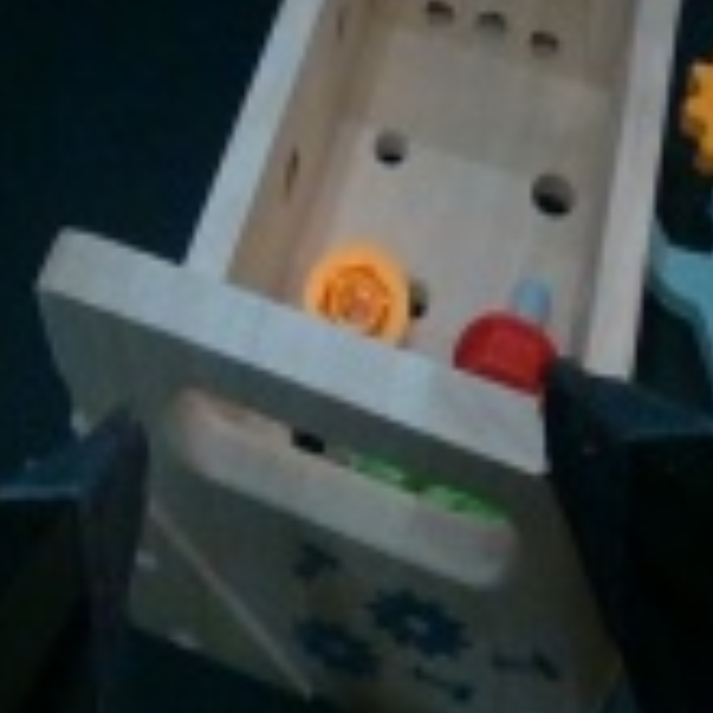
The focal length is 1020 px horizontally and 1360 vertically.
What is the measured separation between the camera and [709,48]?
315mm

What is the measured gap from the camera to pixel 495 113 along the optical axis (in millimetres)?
288

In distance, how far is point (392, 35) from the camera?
0.296m

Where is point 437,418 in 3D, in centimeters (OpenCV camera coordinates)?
(1.2, 0.7, 14.7)

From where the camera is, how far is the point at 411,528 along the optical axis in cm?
17.2

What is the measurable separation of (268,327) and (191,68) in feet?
0.541

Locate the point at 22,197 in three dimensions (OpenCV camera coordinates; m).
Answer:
(-0.094, -0.033, 0.281)

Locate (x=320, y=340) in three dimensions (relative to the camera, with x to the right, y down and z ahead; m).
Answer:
(-0.005, -0.002, 0.152)

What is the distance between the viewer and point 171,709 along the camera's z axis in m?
0.231

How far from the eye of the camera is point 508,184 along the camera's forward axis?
279mm

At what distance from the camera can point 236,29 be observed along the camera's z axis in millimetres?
309

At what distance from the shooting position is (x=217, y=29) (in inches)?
12.13

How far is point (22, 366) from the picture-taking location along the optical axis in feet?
0.856
